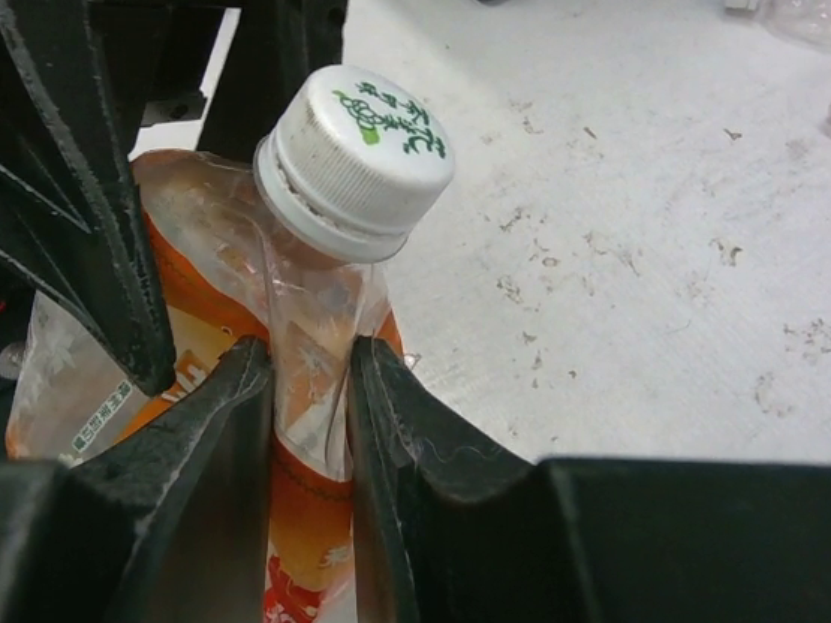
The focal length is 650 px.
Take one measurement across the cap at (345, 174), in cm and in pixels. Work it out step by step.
Real size: about 3.1 cm
Edges: (298, 238), (406, 93)
Apparent size = sqrt((406 - 298)^2 + (238 - 93)^2) = 181 px
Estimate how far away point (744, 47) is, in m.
0.472
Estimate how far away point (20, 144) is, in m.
0.145
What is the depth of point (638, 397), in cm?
36.5
